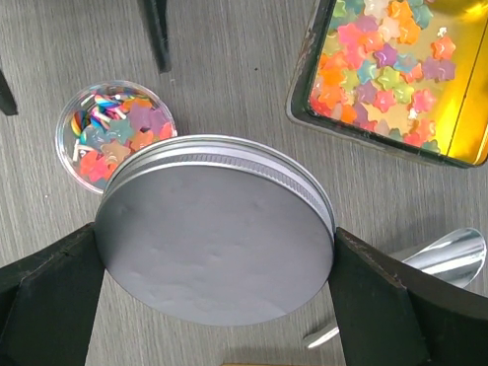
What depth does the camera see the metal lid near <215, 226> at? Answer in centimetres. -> Around 12.3 cm.
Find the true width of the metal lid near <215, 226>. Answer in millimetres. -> Around 76 mm.
